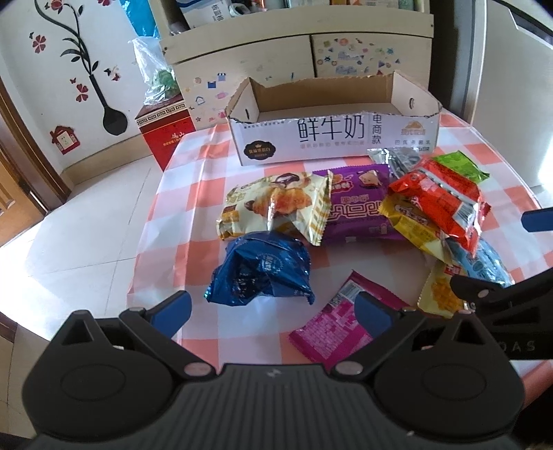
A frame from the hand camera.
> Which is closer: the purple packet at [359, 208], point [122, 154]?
Going with the purple packet at [359, 208].
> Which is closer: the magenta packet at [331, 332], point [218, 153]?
Going with the magenta packet at [331, 332].
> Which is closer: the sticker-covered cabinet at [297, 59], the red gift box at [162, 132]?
Going with the sticker-covered cabinet.
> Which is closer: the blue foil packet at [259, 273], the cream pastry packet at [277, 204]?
Going with the blue foil packet.
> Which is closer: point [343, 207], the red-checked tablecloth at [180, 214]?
Going with point [343, 207].
